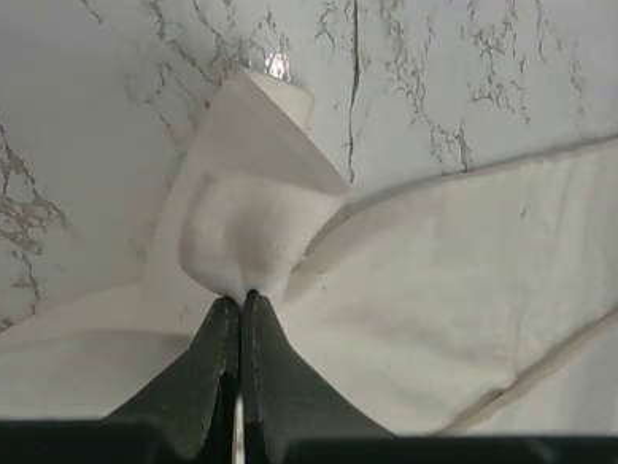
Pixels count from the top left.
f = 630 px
### Could you figure out which of the spot at pixel column 283, row 307 and the spot at pixel column 183, row 121 is farther away? Reply in plain English.
As for the spot at pixel column 283, row 307 and the spot at pixel column 183, row 121, the farther away is the spot at pixel column 283, row 307.

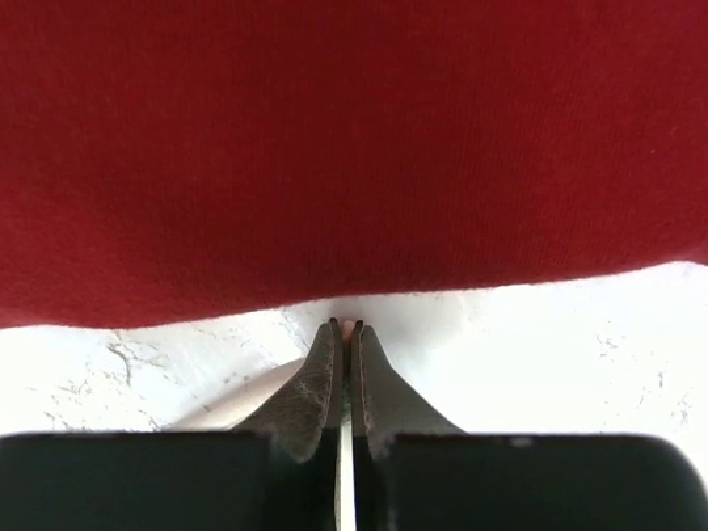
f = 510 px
### Could you figure out which of the spot at pixel column 473, row 100 and the spot at pixel column 535, row 290 is farther away? Reply in plain English.
As for the spot at pixel column 473, row 100 and the spot at pixel column 535, row 290, the farther away is the spot at pixel column 535, row 290.

